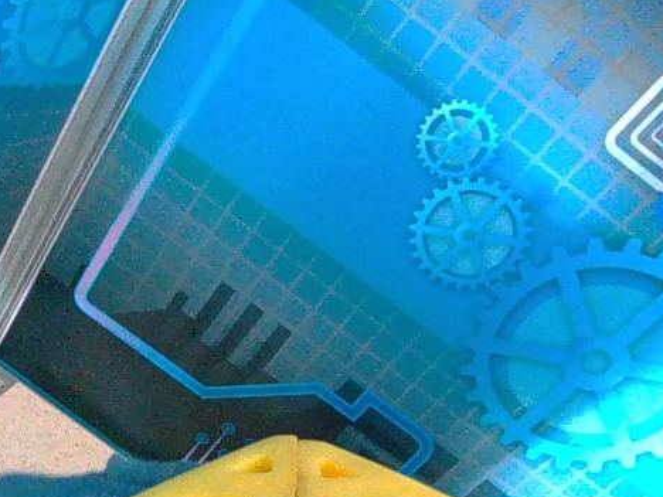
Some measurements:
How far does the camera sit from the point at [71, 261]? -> 669 mm
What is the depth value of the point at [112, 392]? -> 721 mm
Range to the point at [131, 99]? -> 598 mm
